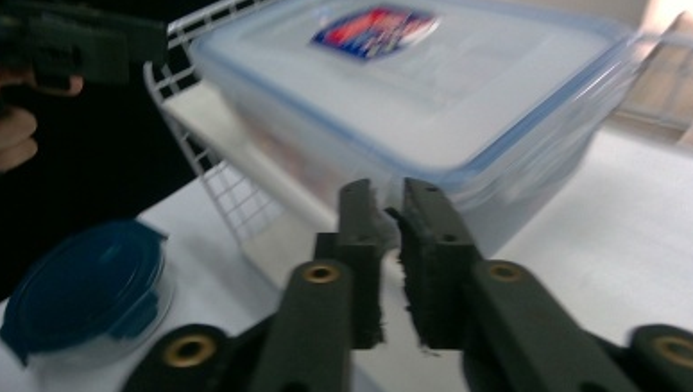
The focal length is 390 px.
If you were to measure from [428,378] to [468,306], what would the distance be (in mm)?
272

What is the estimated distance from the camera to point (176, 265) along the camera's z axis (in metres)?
0.464

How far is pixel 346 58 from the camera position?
0.190 metres

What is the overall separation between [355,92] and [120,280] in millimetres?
330

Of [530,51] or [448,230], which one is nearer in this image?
[448,230]

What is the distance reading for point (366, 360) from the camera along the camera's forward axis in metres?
0.332

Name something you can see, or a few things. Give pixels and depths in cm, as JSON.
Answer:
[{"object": "box", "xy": [423, 92], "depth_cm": 16.3}]

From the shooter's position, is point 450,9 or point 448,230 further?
point 450,9

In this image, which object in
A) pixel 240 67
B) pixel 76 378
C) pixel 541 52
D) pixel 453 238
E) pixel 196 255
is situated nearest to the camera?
pixel 453 238

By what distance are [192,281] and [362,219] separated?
1.334 feet

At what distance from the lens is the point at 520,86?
0.511 feet

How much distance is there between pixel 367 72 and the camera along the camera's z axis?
178mm

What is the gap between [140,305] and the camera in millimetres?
358

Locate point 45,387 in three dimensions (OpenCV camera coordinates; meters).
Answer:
(-0.291, 0.185, 0.383)

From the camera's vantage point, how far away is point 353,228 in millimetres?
84

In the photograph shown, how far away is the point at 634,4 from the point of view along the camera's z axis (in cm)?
130.7

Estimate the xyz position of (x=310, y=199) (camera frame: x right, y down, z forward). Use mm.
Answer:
(-19, 2, 208)

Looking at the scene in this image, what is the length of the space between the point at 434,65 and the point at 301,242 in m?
0.297
